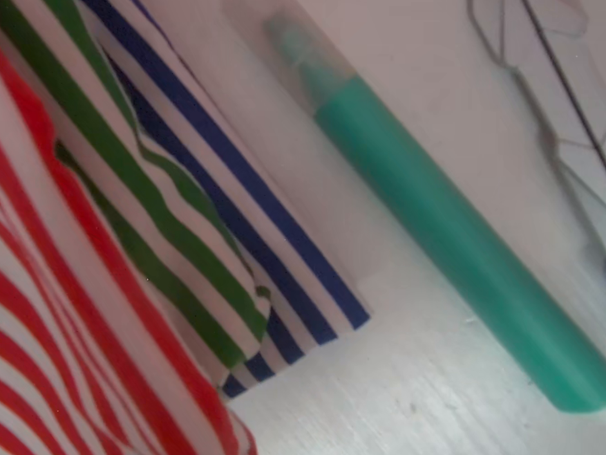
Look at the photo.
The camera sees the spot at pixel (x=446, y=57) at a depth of 0.136 m.
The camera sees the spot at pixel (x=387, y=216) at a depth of 0.137 m.
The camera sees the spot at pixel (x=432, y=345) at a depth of 0.140 m.
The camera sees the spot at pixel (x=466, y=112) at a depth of 0.136 m.
